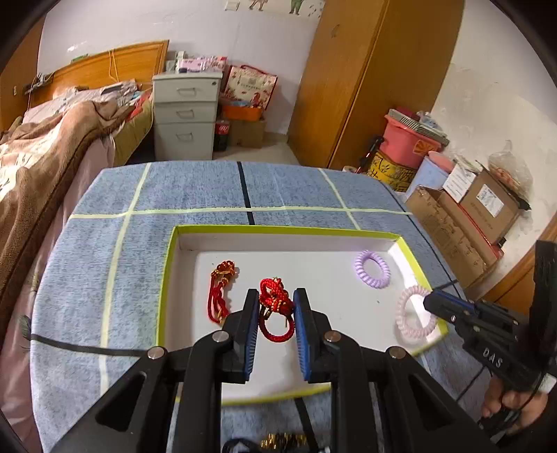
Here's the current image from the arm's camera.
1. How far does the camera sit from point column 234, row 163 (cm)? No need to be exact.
34 centimetres
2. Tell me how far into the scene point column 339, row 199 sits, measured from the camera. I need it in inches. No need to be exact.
13 inches
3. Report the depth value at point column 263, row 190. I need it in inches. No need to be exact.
12 inches
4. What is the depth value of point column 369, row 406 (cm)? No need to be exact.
4 centimetres
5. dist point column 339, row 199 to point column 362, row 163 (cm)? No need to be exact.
89 centimetres
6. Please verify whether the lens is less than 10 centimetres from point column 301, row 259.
No
